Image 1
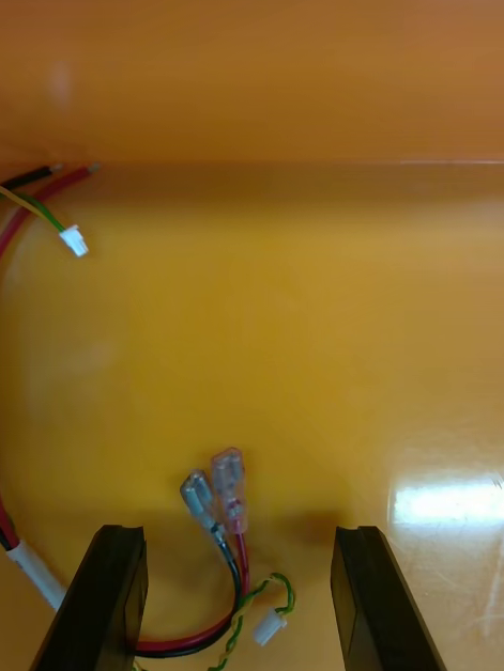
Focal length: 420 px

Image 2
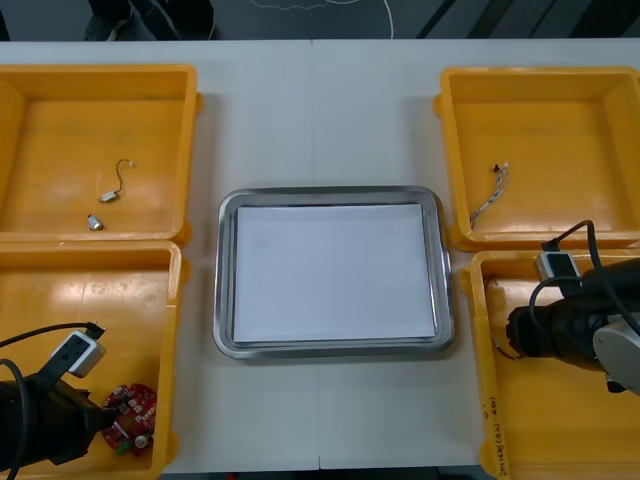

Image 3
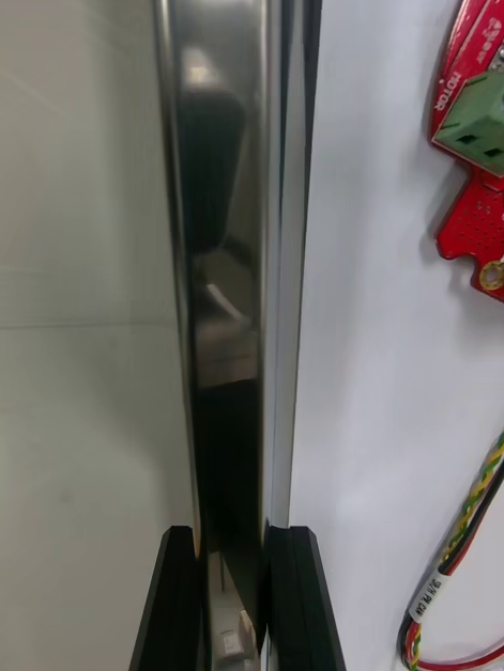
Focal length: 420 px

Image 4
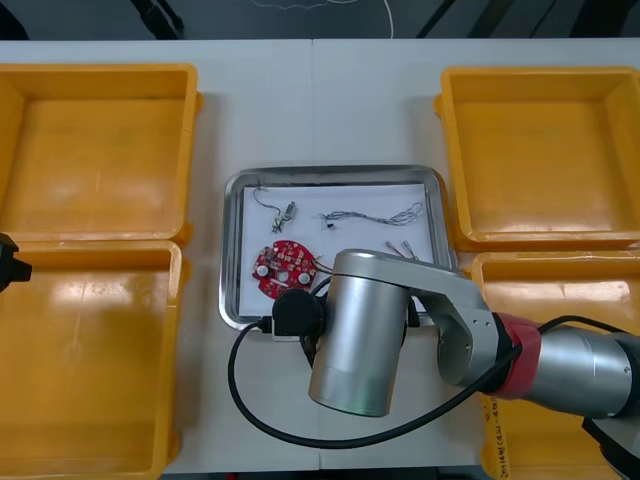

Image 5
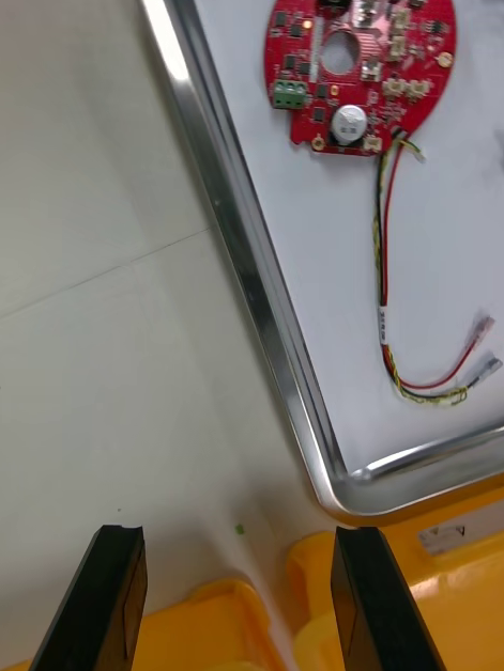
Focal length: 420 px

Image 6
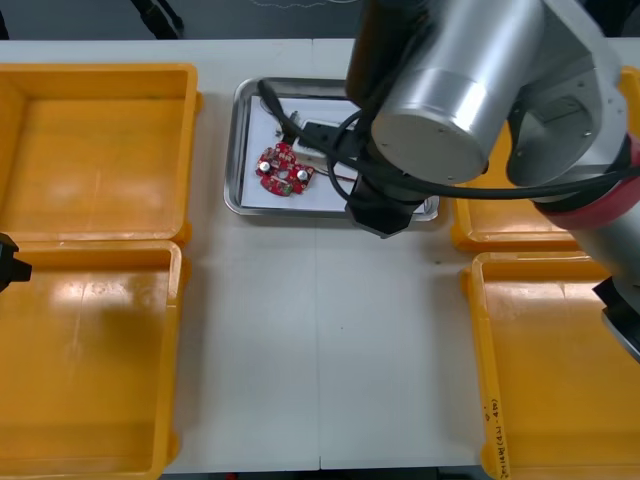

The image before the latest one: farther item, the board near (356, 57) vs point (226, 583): point (226, 583)
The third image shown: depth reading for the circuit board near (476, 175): 9 cm
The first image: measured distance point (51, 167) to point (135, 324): 4 cm
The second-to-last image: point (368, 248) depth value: 24 cm
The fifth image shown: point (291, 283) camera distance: 24 cm
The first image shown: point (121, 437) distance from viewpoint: 10 cm
